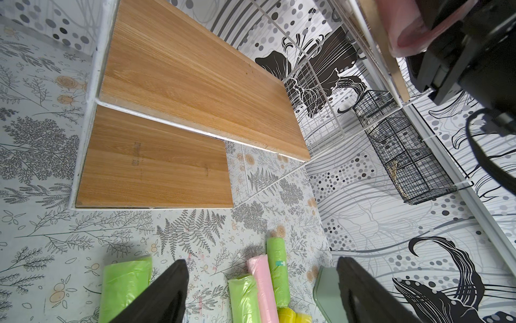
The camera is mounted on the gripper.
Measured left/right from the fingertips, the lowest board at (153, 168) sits 221 mm left.
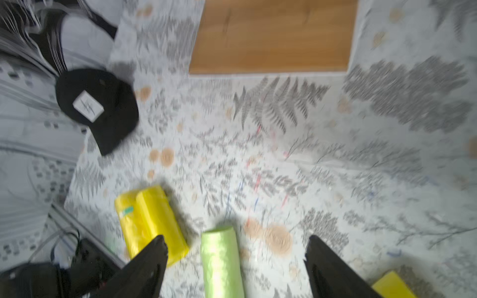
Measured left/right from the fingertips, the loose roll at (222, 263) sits 21 mm left.
